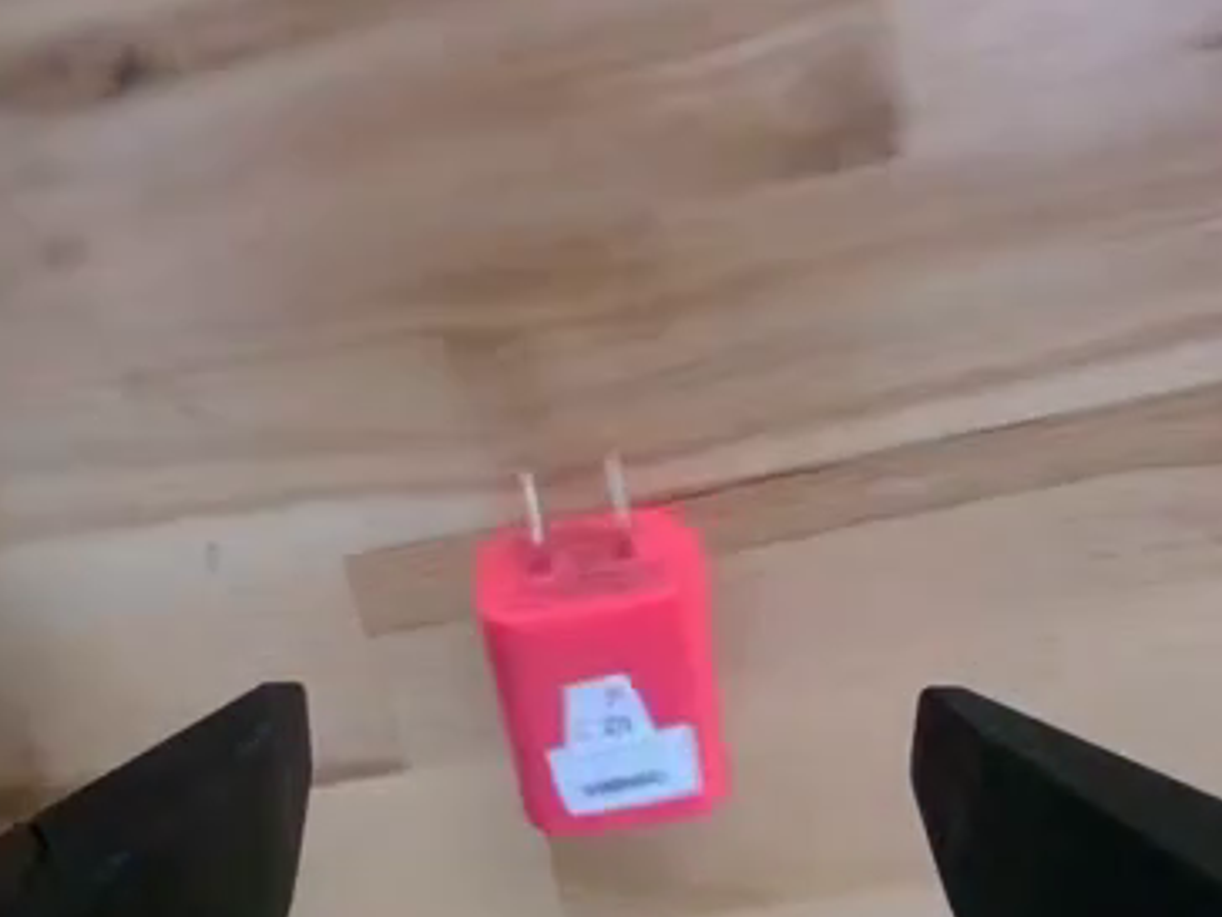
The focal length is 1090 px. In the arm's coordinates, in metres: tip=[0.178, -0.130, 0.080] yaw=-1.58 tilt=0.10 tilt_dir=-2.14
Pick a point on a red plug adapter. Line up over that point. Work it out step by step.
Red plug adapter: pixel (595, 666)
Where the gripper would land: (527, 486)
Gap right in the image ≈ 0.006 m
Gap up in the image ≈ -0.014 m
Image right, in the arm's axes = (cos(yaw), sin(yaw)) = (cos(-1.58), sin(-1.58)) = (-0.009, -1.000)
Image up, in the arm's axes = (-sin(yaw), cos(yaw)) = (1.000, -0.009)
Move = gap right × image right + gap up × image up = 0.006 × (-0.009, -1.000) + (-0.014) × (1.000, -0.009) = (-0.014, -0.006) m
Target = tip + move = (0.178, -0.130) + (-0.014, -0.006) = (0.164, -0.136) m
Distance to move = √((-0.014)² + (-0.006)²) = 0.015 m
Lined up before moving (within 0.02 m)? 0.015 < 0.02, so yes
